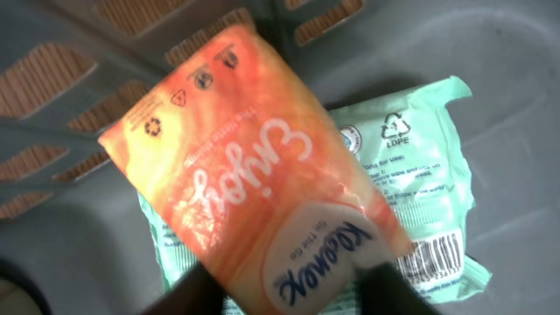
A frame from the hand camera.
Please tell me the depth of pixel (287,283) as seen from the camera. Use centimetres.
Approximately 6.7 centimetres
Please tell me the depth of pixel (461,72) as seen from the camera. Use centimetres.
Approximately 11.3 centimetres
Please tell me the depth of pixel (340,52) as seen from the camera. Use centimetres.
Approximately 11.6 centimetres
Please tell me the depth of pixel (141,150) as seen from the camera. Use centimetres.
Approximately 7.0 centimetres
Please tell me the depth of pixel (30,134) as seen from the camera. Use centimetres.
Approximately 8.2 centimetres
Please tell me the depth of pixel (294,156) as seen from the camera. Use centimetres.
Approximately 6.8 centimetres
